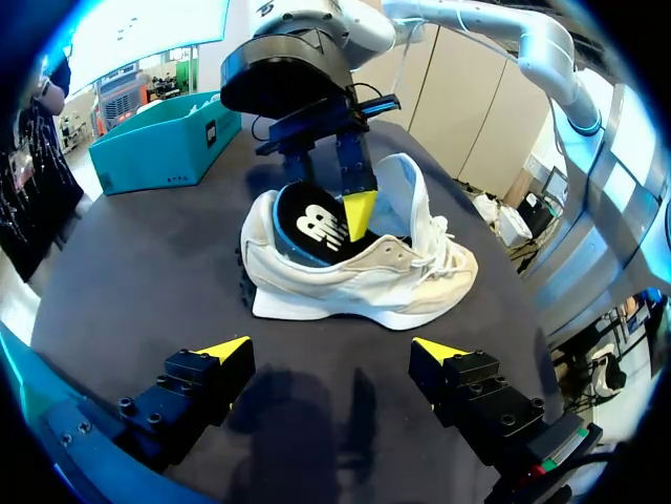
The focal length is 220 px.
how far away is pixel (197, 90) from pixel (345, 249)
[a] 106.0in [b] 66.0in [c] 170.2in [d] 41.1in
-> [a]
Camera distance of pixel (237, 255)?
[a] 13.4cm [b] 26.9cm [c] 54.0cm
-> [b]
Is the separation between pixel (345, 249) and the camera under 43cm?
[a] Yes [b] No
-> [a]
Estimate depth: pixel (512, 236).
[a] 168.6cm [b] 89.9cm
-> [a]
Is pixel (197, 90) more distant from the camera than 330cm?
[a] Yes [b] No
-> [b]
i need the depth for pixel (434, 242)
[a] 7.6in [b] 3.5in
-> [a]
